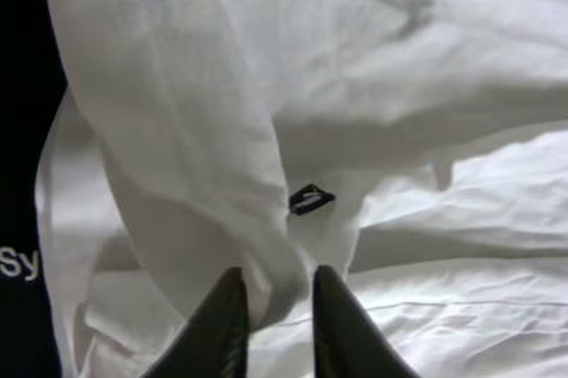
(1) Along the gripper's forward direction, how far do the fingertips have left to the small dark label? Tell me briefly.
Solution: 9cm in the pointing direction.
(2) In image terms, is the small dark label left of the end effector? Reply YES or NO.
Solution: NO
